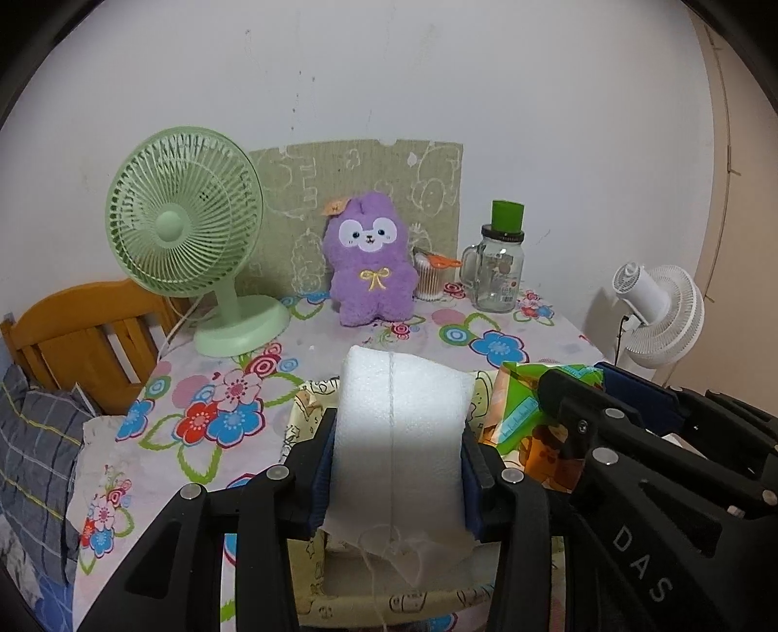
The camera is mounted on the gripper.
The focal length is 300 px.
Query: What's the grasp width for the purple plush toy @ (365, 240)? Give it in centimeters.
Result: ~11.8 centimeters
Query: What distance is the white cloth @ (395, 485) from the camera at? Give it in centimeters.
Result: ~8.3 centimeters
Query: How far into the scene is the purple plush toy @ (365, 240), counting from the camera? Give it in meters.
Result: ~0.430 meters
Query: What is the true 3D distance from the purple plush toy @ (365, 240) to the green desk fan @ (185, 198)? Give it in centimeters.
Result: ~26.6 centimeters
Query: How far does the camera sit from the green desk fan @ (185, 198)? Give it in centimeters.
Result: ~23.3 centimeters
